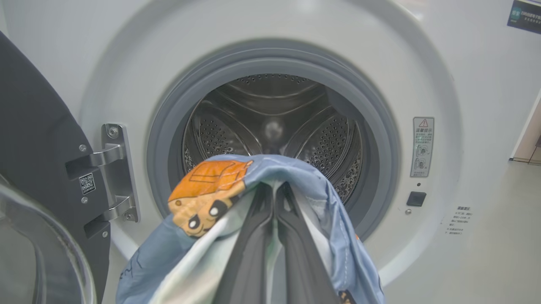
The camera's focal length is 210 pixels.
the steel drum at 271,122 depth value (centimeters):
53.4
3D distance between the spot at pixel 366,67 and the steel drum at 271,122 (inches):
13.1
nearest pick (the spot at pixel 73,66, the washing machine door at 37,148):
washing machine door at 37,148
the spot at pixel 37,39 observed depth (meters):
0.197
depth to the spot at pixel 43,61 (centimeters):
20.3
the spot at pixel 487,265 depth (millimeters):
298
